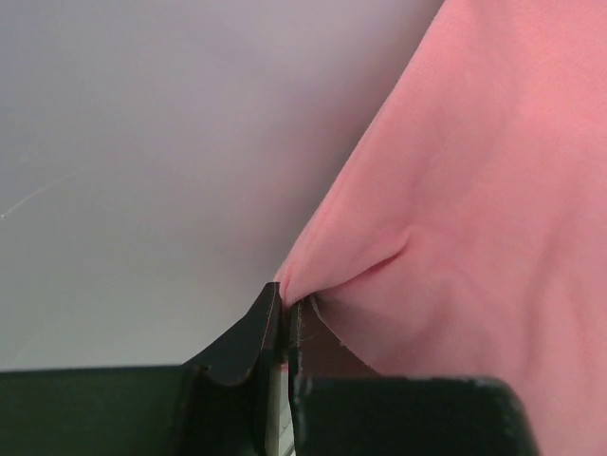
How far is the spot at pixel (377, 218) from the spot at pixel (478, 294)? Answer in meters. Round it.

Around 0.05 m.

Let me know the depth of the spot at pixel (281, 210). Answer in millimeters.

Around 154 mm.

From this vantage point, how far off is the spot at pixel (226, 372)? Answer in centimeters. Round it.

Around 7 cm.

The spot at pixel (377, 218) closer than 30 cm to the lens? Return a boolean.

True

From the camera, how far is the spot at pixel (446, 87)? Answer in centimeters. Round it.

Around 14 cm.

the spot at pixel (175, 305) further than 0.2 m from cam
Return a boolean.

False

